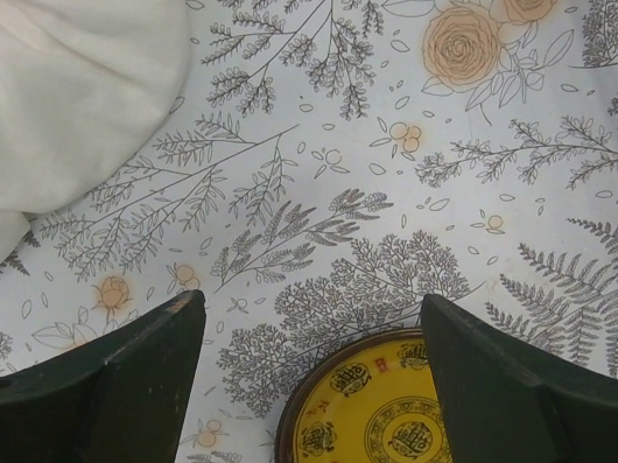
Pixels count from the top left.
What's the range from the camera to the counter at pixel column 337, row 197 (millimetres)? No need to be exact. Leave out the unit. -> 250
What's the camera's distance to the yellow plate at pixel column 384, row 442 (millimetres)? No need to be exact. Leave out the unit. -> 260
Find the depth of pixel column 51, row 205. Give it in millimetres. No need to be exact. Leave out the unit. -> 238
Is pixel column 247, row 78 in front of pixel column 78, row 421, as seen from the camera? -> no
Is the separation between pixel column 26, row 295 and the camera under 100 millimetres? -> no
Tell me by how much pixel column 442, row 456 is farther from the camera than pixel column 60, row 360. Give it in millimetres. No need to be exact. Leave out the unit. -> 170
